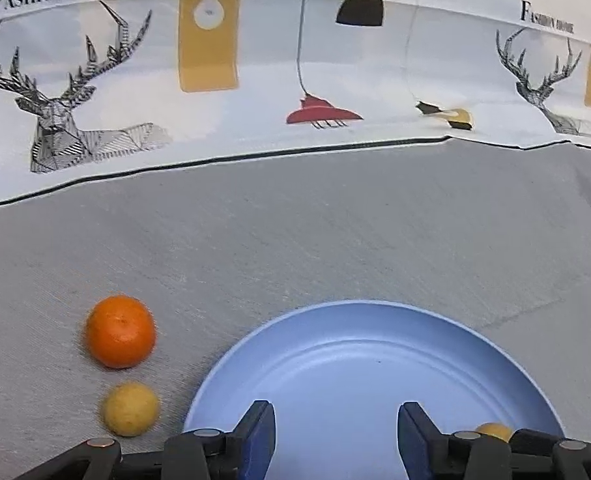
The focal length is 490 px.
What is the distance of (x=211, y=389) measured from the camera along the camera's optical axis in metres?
0.222

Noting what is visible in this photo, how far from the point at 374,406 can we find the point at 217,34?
0.396m

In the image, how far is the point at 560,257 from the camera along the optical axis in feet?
1.247

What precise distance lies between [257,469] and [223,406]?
123 mm

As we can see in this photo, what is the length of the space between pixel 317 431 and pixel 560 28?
2.233 feet

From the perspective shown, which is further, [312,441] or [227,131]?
[227,131]

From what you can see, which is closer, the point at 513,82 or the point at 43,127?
the point at 43,127

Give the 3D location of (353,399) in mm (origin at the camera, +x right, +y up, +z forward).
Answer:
(31, -86, 252)

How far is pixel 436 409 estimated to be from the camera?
25.2cm

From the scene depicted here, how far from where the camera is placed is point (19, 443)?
0.204m

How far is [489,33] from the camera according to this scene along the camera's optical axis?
572mm

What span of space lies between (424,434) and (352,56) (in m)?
0.499

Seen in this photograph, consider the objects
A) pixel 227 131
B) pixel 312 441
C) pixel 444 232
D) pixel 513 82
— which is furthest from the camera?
pixel 513 82

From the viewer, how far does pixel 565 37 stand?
61.7 cm

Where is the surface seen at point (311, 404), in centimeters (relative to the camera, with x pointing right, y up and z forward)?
(0.8, -8.6, 24.6)

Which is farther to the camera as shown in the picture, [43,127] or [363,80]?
[363,80]

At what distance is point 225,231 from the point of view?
34.2cm

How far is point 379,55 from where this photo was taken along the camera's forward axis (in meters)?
0.544

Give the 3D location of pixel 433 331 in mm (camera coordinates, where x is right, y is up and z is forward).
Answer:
(81, -53, 274)

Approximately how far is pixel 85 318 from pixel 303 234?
163 millimetres

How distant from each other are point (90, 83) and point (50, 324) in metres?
0.279

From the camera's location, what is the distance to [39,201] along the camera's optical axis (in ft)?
1.106

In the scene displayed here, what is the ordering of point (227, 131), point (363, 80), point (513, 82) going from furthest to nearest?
point (513, 82) > point (363, 80) > point (227, 131)
